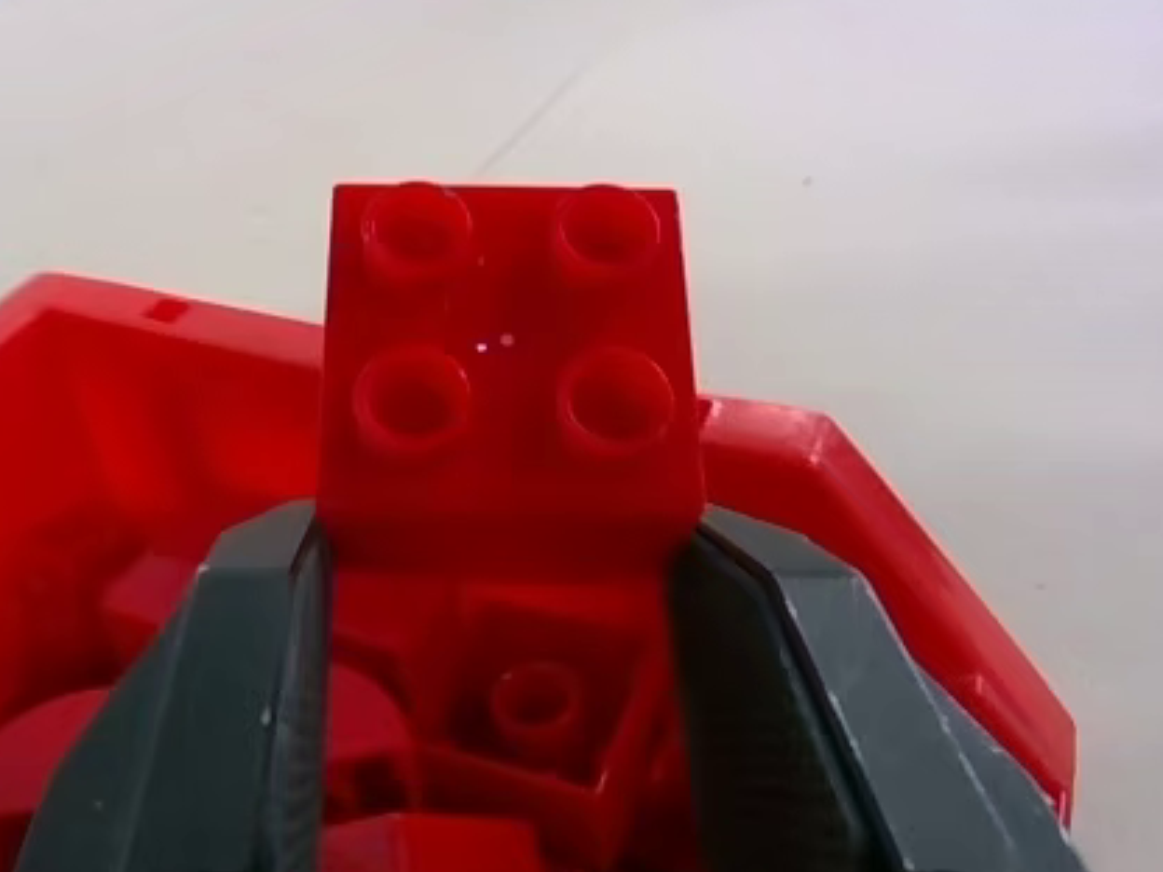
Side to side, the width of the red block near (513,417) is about 3.2 cm.
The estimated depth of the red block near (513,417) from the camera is 9.6 cm.
